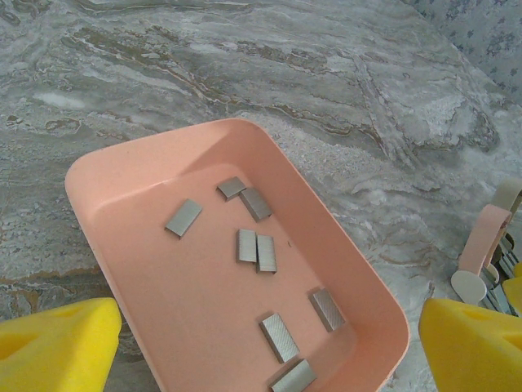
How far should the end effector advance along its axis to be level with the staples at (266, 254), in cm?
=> 11.1 cm
